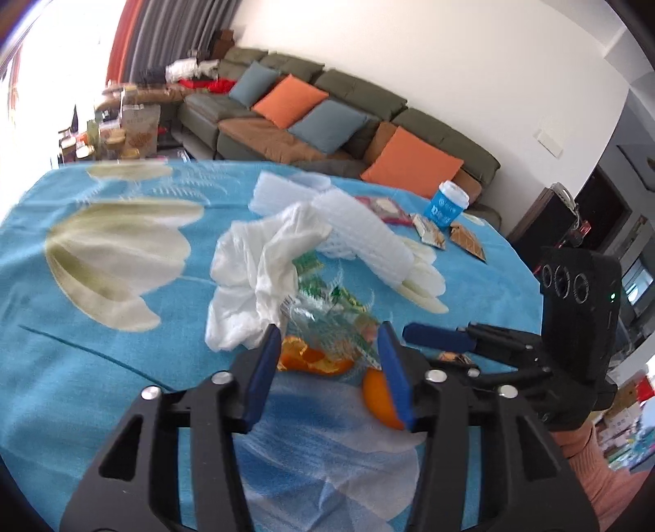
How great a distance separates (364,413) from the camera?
0.462 ft

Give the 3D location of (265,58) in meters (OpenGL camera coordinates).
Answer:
(-0.567, 1.798, -1.608)

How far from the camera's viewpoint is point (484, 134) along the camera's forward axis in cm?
117.1

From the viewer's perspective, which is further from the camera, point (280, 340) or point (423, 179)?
point (423, 179)

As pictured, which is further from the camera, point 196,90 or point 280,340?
point 196,90

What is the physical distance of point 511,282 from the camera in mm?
370

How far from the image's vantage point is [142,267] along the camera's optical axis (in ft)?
0.473

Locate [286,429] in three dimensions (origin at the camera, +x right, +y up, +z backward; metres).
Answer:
(-0.025, -0.093, -0.118)

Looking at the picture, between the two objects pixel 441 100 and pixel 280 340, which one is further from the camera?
pixel 441 100

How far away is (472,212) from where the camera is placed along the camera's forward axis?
3.774 ft

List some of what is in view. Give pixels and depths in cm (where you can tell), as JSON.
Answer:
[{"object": "crumpled white bag", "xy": [254, 269], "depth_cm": 15.7}, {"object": "blue cup", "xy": [446, 202], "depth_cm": 35.8}, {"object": "sofa", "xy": [362, 93], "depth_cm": 134.6}, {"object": "blue flowered tablecloth", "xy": [102, 368]}]

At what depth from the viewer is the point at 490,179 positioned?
45.21 inches

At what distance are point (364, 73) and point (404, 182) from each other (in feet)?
3.267

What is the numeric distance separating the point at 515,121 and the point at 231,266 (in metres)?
1.691

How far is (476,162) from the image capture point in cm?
114.0

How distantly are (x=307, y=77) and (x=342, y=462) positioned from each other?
205.3 cm

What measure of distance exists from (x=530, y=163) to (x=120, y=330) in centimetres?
176.9

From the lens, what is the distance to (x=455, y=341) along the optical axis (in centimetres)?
16.7
